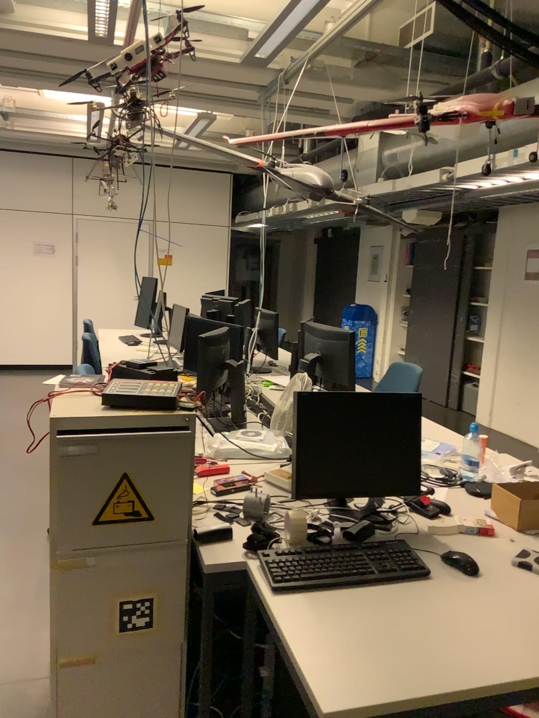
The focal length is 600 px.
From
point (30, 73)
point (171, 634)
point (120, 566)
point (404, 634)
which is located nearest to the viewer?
point (404, 634)

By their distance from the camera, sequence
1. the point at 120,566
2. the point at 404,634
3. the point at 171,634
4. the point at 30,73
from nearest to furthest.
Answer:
the point at 404,634 < the point at 120,566 < the point at 171,634 < the point at 30,73

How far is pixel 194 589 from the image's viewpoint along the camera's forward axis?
1924 mm

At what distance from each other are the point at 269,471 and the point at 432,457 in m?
0.80

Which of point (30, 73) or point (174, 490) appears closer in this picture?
point (174, 490)

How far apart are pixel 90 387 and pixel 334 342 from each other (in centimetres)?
155

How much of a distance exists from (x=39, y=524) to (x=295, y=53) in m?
3.21

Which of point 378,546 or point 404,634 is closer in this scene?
point 404,634

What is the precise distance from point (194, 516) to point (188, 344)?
1338 millimetres

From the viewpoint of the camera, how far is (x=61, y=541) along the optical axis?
1.70 m

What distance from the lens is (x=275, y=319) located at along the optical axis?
4.72 metres

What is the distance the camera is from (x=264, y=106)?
4.15m

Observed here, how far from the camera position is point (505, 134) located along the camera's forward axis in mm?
3305

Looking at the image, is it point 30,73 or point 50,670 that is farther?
point 30,73

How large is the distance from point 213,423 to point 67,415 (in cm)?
114

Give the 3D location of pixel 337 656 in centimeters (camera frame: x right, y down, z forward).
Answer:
(15, 65, 127)

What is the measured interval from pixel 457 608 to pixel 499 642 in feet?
0.46

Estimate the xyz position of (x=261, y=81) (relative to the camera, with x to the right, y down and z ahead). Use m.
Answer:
(-0.05, -1.83, 4.05)

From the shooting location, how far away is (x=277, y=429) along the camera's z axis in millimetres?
2773

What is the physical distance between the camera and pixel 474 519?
2033 millimetres

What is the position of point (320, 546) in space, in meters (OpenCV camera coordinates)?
(0.15, 0.57, 1.74)

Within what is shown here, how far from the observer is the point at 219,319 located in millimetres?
3895

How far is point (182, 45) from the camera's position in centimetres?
255
